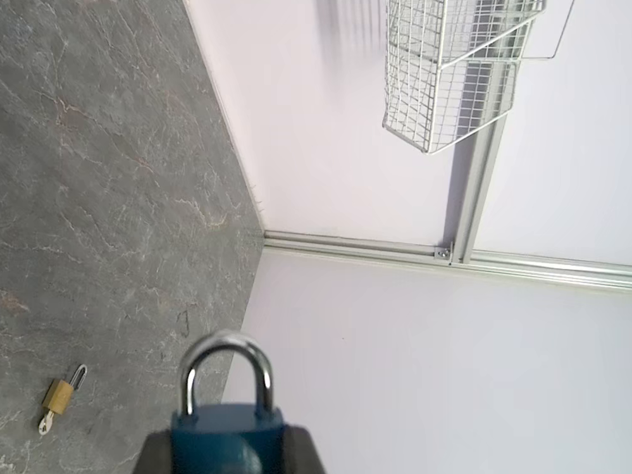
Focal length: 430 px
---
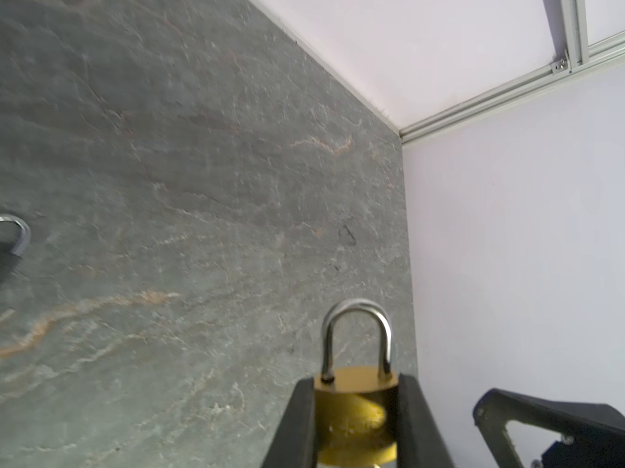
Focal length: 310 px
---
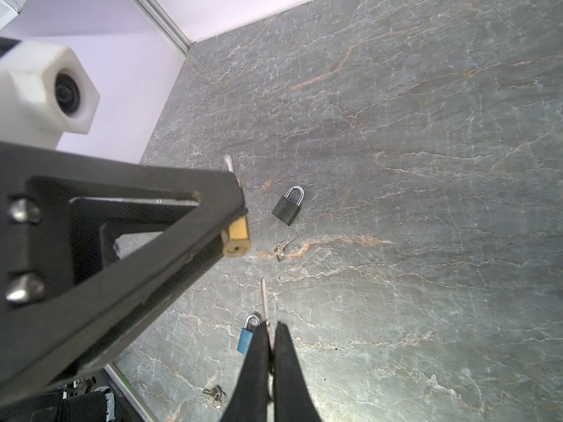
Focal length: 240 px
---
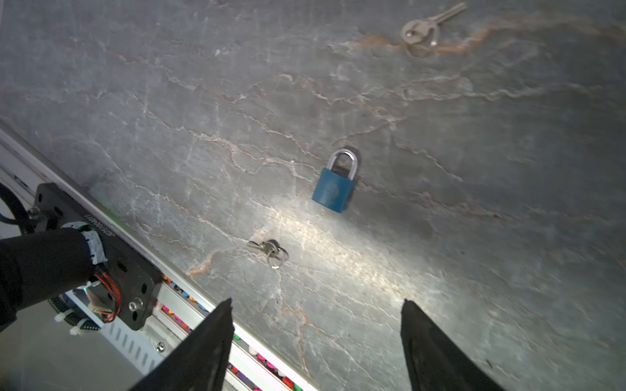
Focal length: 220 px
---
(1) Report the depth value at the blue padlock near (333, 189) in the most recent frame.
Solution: 6.3 inches.
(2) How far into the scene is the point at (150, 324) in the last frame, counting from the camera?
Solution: 9.4 inches.
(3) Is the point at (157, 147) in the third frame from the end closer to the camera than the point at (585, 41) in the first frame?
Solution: Yes.
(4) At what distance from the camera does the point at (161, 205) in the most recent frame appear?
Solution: 8.8 inches.
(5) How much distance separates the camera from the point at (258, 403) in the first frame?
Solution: 3.8 inches.
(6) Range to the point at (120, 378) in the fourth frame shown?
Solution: 10.2 inches.
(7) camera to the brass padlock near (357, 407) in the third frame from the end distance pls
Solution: 3.1 inches.
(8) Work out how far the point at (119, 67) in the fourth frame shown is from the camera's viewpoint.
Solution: 8.8 inches.
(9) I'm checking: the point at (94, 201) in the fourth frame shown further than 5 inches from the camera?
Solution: Yes.
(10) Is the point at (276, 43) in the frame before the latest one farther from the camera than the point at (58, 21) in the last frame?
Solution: Yes.
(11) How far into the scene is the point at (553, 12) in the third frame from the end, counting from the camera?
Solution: 18.8 inches.
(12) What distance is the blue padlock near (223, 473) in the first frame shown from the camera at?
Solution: 3.2 inches.
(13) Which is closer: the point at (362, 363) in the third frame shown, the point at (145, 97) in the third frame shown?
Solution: The point at (362, 363) in the third frame shown.
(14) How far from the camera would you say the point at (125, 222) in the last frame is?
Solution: 9.5 inches.
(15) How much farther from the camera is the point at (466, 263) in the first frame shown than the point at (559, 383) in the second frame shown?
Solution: 15.7 inches.
